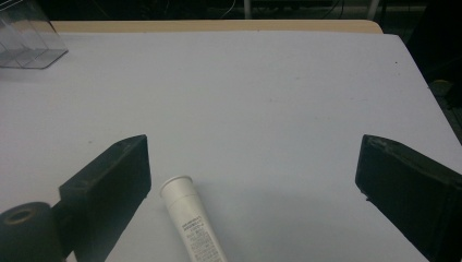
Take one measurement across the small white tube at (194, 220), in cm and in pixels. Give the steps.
True size ≈ 2.0 cm
Opposite edges: (177, 229), (206, 216)
Size in pixels = √((206 − 177)² + (229 − 216)²) = 32 px
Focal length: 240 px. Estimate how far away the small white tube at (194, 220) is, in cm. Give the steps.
Distance from the camera = focal length × true size ÷ size in pixels = 240 × 2.0 ÷ 32 = 15.0 cm
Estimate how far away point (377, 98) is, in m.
0.247
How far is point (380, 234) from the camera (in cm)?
16.1
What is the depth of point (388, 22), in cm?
158.2
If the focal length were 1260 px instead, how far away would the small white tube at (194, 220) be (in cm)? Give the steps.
Distance from the camera = focal length × true size ÷ size in pixels = 1260 × 2.0 ÷ 32 = 78.8 cm
